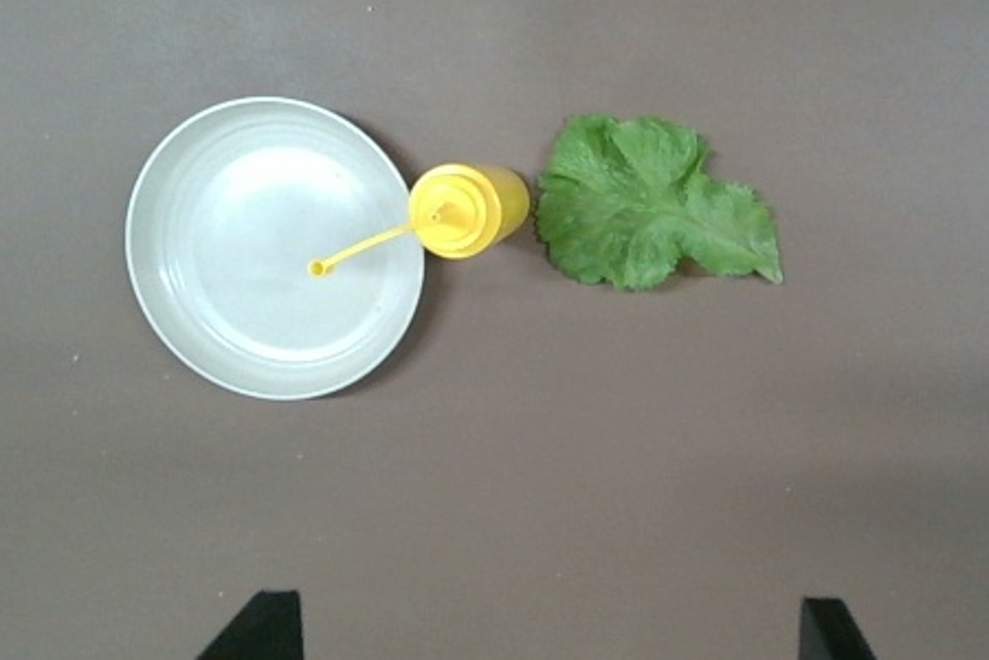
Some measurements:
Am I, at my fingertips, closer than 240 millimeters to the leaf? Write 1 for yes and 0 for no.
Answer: 0
